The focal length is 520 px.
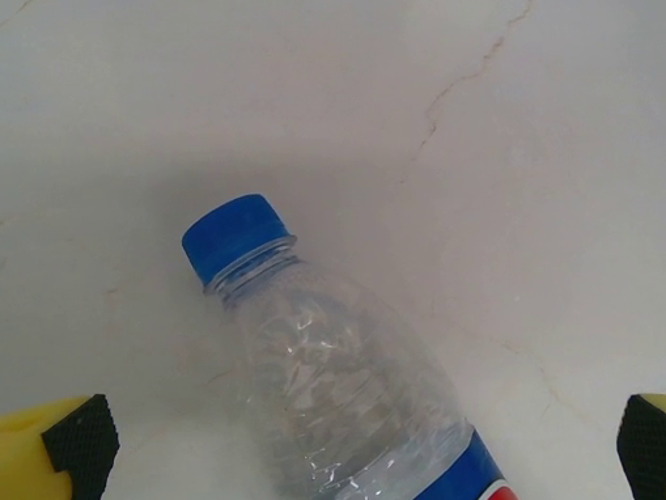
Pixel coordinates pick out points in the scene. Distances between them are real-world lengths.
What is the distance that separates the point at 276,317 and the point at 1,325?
89 mm

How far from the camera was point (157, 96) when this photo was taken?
0.196 metres

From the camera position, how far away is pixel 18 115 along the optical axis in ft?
0.597

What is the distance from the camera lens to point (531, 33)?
0.822 ft

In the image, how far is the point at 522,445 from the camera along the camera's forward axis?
0.195 m

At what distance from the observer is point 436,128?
222mm

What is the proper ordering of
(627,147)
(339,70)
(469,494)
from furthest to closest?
(627,147)
(339,70)
(469,494)

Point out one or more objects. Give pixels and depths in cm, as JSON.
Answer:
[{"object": "bench", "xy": [564, 113], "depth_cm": 24.2}, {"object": "Pepsi bottle", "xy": [355, 414], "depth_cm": 14.1}]

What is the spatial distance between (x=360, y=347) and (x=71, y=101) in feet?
0.447

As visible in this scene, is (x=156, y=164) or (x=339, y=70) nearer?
(x=156, y=164)

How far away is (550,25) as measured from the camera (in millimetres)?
255

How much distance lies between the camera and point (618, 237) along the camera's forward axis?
0.231m

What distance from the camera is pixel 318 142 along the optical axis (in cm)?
20.7

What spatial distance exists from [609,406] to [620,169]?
11.2cm

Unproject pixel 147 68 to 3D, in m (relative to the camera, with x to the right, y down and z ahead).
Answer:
(-0.071, -0.070, 0.197)

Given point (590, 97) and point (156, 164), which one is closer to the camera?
point (156, 164)

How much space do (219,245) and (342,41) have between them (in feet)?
0.402

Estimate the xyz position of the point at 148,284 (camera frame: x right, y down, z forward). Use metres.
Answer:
(-0.063, 0.012, 0.178)
